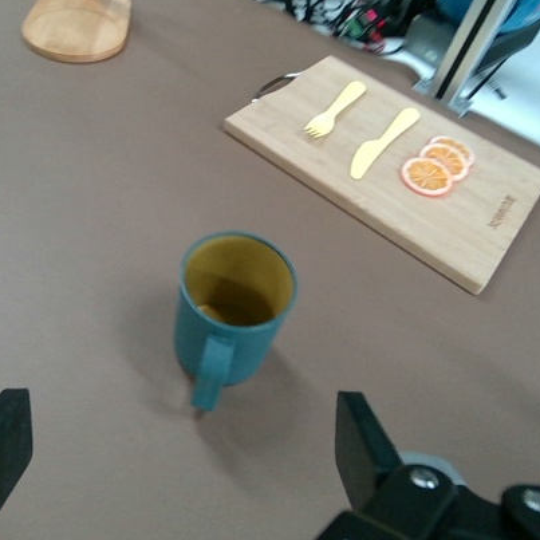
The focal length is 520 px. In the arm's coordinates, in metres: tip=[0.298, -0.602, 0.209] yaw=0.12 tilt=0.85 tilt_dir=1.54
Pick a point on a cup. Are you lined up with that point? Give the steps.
Cup: pixel (236, 307)
Where the gripper would land if it went straight down: below the picture
Offset right in the picture ≈ 0.060 m
Offset up in the picture ≈ 0.179 m
Picture right, in the arm's axes = (cos(yaw), sin(yaw)) = (cos(0.12), sin(0.12)) = (0.993, 0.120)
Picture up, in the arm's axes = (-sin(yaw), cos(yaw)) = (-0.120, 0.993)
Move = offset right × picture right + offset up × picture up = 0.060 × (0.993, 0.120) + 0.179 × (-0.120, 0.993) = (0.038, 0.185) m
New position = tip + move = (0.298, -0.602) + (0.038, 0.185) = (0.336, -0.417) m
Distance to move = √(0.038² + 0.185²) = 0.189 m
Lined up (within 0.02 m)? 0.189 ≥ 0.02, so no
